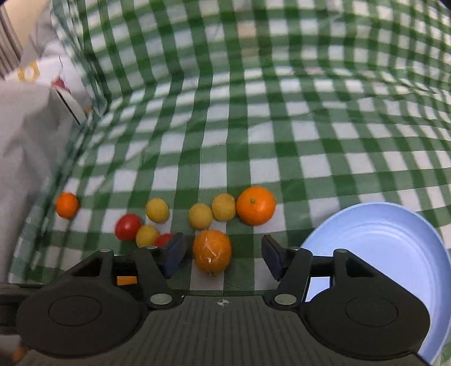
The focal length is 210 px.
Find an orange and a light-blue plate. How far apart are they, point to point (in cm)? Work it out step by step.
Orange: at (256, 205), depth ≈ 19.6 cm
Light-blue plate: at (392, 238), depth ≈ 15.9 cm
Offset across the image ≈ 14.5 cm
Depth offset = 19.6 − 15.9 = 3.7 cm
Straight-line distance = √(offset across the image² + depth offset²) = √(14.5² + 3.7²) = 15.0 cm
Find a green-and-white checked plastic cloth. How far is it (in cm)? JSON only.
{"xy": [323, 103], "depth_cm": 28.5}
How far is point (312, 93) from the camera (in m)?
0.30
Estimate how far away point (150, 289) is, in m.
0.06
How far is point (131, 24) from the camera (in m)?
0.29
